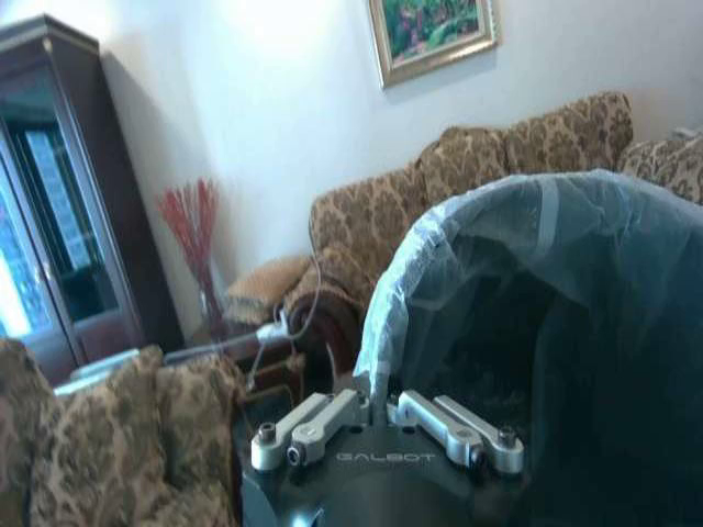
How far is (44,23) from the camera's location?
1976 millimetres

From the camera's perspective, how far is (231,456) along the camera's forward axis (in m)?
1.189

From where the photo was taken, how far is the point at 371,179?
234.5cm

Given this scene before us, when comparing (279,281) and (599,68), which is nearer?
(279,281)

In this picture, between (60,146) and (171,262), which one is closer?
(60,146)

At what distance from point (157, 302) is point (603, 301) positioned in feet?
9.110

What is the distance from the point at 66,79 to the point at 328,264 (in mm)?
1761

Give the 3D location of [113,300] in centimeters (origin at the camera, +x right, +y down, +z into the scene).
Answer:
(-157.3, 16.6, 229.0)

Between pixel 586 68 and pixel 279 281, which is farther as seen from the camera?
pixel 586 68

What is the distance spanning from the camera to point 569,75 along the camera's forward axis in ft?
8.117

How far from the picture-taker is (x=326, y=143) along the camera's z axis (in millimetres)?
2540

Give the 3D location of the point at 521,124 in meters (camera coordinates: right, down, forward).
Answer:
(1.058, -0.684, 2.288)

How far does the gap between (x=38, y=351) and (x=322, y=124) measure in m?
2.162

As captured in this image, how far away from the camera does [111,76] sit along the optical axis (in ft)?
8.114

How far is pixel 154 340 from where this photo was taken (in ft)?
7.530

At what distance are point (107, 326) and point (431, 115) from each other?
7.926 ft

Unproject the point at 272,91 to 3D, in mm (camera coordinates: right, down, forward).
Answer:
(-586, -916, 2491)

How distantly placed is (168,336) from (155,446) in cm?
156.7

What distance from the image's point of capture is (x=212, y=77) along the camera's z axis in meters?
2.477

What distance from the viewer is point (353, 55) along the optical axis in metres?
2.456

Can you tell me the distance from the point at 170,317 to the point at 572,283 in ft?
9.338
